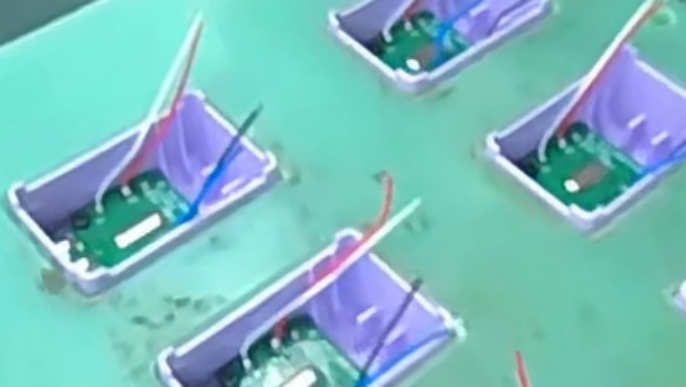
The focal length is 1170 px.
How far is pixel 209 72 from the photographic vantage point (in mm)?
167

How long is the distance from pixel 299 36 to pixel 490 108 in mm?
31

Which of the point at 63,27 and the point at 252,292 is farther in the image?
the point at 63,27

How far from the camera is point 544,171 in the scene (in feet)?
0.56

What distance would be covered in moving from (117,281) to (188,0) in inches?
2.09

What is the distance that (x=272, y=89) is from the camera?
6.56 inches

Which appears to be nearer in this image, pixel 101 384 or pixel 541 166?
pixel 101 384

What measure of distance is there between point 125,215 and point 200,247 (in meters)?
0.02

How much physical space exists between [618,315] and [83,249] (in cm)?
6.9

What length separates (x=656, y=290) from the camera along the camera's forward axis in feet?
0.49

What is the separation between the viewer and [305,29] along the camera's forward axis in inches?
6.91

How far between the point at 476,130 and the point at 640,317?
3.5 cm

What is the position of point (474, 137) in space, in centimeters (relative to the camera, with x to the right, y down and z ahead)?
(1.8, -0.8, 16.2)

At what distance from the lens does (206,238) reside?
0.15 metres

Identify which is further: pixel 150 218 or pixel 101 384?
pixel 150 218

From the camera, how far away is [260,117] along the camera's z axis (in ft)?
0.53

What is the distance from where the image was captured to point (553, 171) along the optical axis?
0.559ft

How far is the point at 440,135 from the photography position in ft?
0.53

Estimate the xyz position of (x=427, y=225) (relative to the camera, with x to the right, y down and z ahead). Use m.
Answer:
(0.011, 0.004, 0.152)

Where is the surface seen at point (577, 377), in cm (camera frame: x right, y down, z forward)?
(2.7, 2.1, 13.9)
